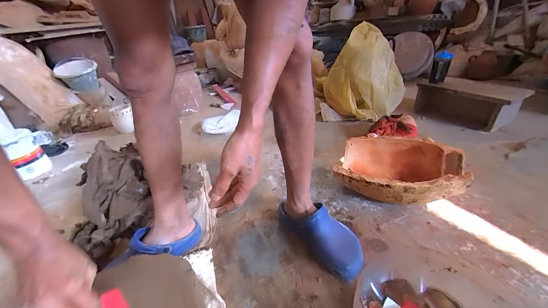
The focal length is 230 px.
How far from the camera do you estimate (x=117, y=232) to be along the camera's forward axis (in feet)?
2.37

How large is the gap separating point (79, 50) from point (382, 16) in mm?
2550

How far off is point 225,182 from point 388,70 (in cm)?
106.9

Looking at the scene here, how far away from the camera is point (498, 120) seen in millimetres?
934

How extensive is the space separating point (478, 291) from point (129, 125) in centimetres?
165.1

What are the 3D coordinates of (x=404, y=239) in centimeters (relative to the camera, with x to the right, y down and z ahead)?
(34.9, 22.7, 61.3)

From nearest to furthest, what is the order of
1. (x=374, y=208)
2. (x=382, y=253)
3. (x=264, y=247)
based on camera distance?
(x=382, y=253) < (x=264, y=247) < (x=374, y=208)

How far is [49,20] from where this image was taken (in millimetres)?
1910

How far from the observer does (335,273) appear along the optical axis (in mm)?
527

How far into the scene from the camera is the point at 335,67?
1213 millimetres

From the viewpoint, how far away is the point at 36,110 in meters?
1.54

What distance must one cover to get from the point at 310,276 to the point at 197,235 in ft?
1.12

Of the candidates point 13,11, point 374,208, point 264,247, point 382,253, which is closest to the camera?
point 382,253

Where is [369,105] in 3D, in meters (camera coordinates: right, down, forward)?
(0.484, -0.249, 1.168)

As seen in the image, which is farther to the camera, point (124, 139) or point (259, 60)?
point (124, 139)

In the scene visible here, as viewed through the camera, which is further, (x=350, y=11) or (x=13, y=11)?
(x=350, y=11)

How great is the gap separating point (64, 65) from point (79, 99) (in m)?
0.25

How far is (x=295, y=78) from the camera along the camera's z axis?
432mm

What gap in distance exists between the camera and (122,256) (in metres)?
0.58

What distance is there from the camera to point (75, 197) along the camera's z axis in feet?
3.81

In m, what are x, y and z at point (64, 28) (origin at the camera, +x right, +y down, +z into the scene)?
(-1.690, -1.019, 1.858)

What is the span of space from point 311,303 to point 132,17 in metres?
0.68

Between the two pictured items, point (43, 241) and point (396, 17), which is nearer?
point (43, 241)
